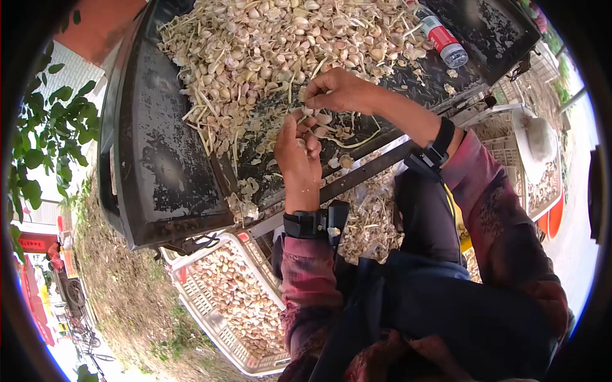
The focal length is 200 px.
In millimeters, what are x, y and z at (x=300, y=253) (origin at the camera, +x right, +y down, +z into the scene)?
(-8, 88, 285)

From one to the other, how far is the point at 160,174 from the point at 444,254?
57.3 cm

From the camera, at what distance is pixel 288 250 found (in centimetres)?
29.2

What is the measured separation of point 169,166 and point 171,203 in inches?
2.41

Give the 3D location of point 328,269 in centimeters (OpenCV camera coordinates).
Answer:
(3.6, 12.1, 30.0)

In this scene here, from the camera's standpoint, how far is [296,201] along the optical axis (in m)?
0.284

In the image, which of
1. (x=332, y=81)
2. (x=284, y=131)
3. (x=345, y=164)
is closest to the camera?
(x=332, y=81)

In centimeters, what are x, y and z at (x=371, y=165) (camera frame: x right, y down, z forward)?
(11.2, -5.1, 32.1)

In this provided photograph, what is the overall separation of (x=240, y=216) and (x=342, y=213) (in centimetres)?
20.1

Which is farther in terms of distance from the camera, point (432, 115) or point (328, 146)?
point (328, 146)

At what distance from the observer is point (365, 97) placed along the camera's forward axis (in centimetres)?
22.8

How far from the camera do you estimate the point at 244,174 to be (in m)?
0.376

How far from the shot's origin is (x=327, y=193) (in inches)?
13.25

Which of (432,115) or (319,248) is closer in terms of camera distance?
(432,115)

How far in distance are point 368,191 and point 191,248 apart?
668 millimetres

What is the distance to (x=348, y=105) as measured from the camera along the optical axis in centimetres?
24.1

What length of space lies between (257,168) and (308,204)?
14.3 cm

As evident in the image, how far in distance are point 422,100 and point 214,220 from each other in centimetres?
44.0

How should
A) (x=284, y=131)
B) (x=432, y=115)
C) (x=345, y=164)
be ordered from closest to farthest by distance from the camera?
(x=432, y=115) → (x=284, y=131) → (x=345, y=164)

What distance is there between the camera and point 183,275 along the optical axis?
0.585m

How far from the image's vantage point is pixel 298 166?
274 millimetres

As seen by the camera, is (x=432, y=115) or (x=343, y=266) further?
(x=343, y=266)

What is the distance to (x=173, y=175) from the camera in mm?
242
